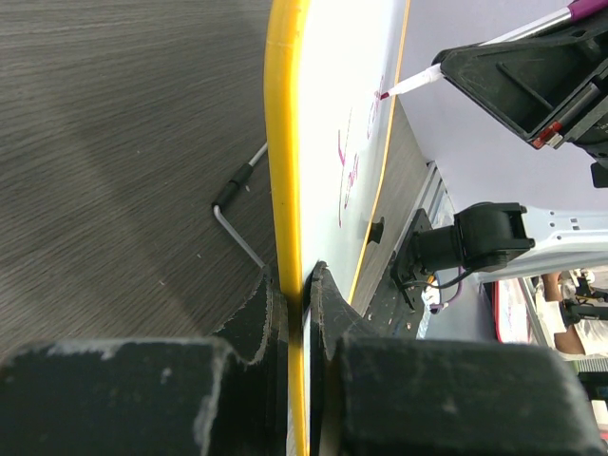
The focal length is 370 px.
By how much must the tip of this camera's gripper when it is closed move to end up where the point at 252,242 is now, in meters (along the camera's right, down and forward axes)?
(-0.039, -0.008, 0.152)

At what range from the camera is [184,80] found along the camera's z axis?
11.23 inches

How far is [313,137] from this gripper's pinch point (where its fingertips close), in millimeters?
67

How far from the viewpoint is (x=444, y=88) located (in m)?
0.71

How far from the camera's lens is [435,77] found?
25.4cm

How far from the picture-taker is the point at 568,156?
0.68 metres

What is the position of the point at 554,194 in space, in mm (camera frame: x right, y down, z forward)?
(491, -71, 726)

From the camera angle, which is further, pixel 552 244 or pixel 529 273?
pixel 529 273

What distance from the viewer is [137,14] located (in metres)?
0.26

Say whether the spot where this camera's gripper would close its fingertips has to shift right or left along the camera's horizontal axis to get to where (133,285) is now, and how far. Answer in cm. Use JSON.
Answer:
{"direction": "left", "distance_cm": 9.6}

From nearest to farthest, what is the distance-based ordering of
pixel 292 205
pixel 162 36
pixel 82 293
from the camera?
pixel 292 205
pixel 82 293
pixel 162 36

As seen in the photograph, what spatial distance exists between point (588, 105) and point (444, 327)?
0.43 meters

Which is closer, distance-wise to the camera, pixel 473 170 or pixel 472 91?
pixel 472 91

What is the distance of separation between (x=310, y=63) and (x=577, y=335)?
5.040 feet

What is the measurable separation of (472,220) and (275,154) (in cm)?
46.9

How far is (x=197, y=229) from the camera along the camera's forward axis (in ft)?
0.85

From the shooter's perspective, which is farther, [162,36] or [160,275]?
[162,36]

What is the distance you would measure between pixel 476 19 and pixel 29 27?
0.67 metres

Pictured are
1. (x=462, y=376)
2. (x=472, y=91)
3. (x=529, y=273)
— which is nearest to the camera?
(x=462, y=376)

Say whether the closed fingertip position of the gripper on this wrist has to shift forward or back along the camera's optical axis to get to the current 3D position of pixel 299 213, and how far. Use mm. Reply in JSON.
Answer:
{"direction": "back", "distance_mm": 53}

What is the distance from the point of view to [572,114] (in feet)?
0.82

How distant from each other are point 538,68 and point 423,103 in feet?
1.70

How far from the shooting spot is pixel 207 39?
1.038 feet

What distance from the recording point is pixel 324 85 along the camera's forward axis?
0.329 feet

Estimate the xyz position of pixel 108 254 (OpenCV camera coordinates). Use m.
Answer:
(-0.110, 0.013, 0.208)

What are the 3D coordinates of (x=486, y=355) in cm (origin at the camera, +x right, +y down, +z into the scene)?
(1.6, 1.1, 3.3)

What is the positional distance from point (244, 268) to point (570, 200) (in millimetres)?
718
